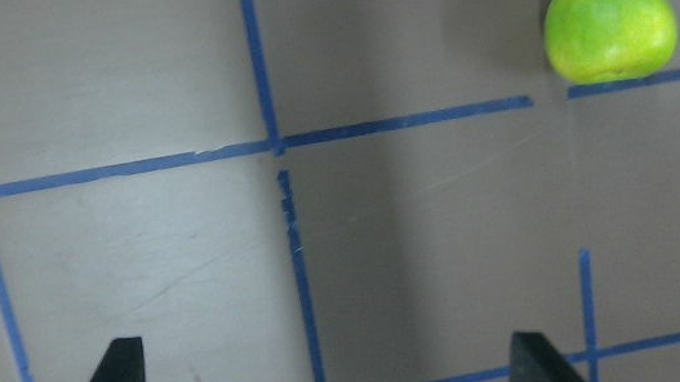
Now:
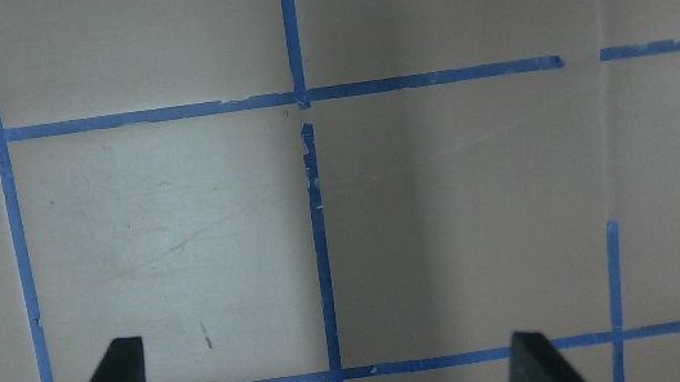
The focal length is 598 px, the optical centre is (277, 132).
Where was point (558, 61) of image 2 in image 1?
[527, 100]
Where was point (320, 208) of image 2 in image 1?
[300, 249]
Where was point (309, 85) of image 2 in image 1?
[282, 133]
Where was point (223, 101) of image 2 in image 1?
[197, 152]
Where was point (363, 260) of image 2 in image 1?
[343, 296]
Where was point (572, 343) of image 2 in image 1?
hidden
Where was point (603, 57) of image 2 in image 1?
[570, 95]
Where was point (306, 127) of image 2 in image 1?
[282, 173]
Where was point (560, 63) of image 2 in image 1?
[529, 103]
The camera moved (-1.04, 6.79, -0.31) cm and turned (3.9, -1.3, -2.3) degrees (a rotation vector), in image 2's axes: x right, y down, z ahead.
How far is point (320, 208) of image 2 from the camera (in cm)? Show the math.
Match in image 1: (300, 249)
Lens distortion: small
Corrected for the turn = (300, 249) rotated by (-3.9, 1.3, 2.3) degrees = (308, 293)
Disparity in y = 293 − 208 = 85 px
Pixels from centre = 293 − 132 = 161 px
Depth = (focal length × move down − pixels from centre × move ahead) ÷ disparity = (598 × 6.79 − 161 × (-0.31)) ÷ 85 = (4060.42 − (-49.91)) ÷ 85 = 4110.33 ÷ 85 = 48.4 cm
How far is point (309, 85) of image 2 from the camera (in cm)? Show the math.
Match in image 1: (282, 133)
Lens distortion: small
Corrected for the turn = (282, 133) rotated by (-3.9, 1.3, 2.3) degrees = (295, 174)
Disparity in y = 174 − 85 = 89 px
Pixels from centre = 174 − 132 = 42 px
Depth = (focal length × move down − pixels from centre × move ahead) ÷ disparity = (598 × 6.79 − 42 × (-0.31)) ÷ 89 = (4060.42 − (-13.02)) ÷ 89 = 4073.44 ÷ 89 = 45.8 cm
